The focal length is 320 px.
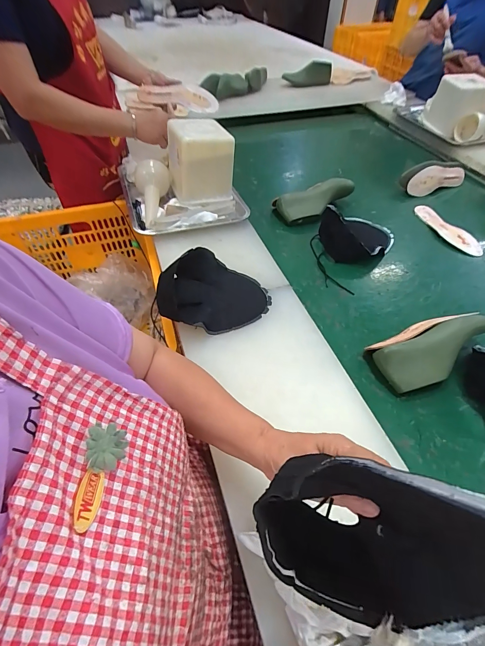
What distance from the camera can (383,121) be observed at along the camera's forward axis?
4.772 feet

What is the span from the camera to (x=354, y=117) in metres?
1.578

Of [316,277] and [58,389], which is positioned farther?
[316,277]

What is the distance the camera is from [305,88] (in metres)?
1.625

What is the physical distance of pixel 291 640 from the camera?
1.045 ft

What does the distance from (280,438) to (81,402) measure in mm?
190

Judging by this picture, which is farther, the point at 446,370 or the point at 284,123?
the point at 284,123

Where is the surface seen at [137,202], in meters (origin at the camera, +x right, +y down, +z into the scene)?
(-0.283, -0.325, 0.859)

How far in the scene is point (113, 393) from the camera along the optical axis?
0.275m

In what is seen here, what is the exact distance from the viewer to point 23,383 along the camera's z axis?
22.3cm

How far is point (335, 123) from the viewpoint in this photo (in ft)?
5.099

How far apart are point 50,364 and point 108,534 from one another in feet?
0.430

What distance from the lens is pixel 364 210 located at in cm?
95.1

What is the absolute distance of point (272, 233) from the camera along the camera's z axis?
0.930m

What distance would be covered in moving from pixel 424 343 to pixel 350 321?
0.469 ft

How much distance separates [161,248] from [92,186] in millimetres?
512

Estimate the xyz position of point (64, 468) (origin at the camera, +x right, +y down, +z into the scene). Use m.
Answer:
(-0.126, 0.104, 0.226)

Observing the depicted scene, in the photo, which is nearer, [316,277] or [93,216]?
[316,277]

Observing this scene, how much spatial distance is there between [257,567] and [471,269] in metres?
0.811

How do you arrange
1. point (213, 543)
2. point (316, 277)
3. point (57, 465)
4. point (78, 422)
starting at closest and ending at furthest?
point (57, 465) → point (78, 422) → point (213, 543) → point (316, 277)

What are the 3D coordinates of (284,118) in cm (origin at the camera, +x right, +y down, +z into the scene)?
(19.8, -96.8, 150.2)

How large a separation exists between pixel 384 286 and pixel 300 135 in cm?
101.1

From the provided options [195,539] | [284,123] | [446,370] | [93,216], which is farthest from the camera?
[284,123]
